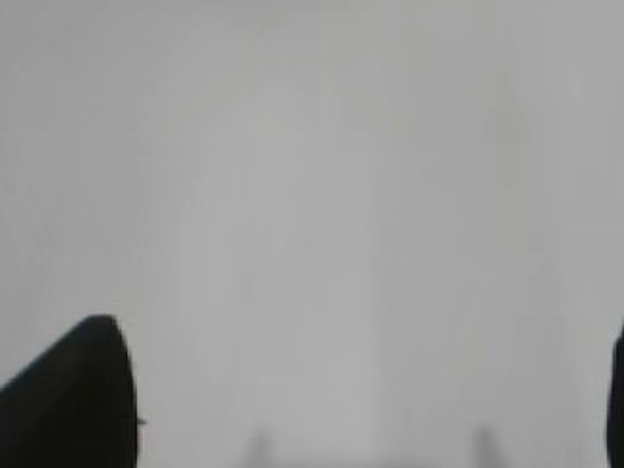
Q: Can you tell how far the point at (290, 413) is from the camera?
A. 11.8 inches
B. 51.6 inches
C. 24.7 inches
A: A. 11.8 inches
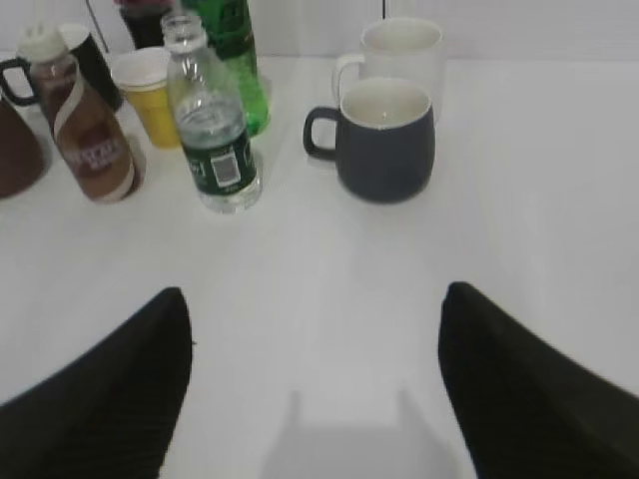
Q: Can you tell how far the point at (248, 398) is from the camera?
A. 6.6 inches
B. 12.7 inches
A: B. 12.7 inches
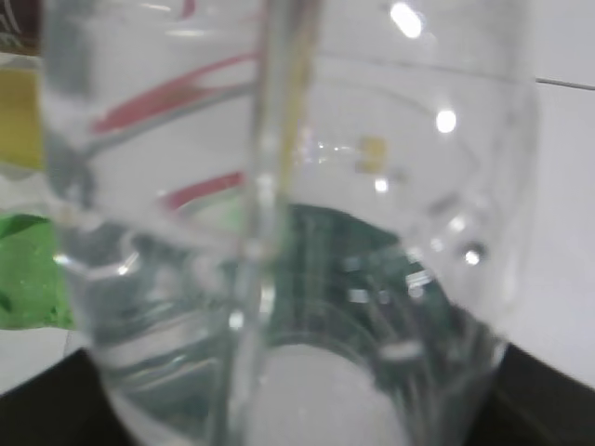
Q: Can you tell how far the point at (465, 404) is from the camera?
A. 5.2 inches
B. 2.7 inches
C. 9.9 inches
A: B. 2.7 inches
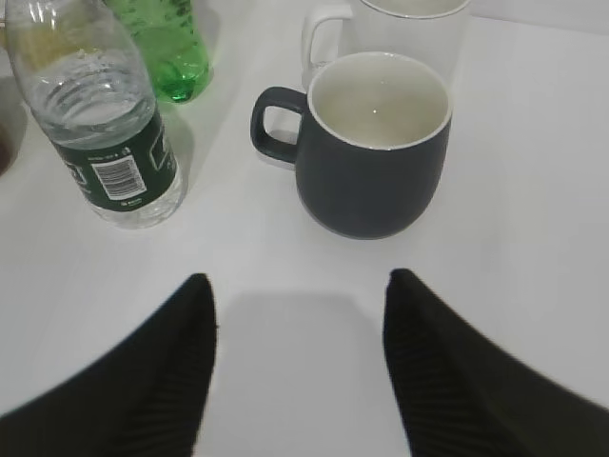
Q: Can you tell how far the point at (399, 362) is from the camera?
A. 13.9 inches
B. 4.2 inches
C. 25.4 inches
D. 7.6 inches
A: B. 4.2 inches
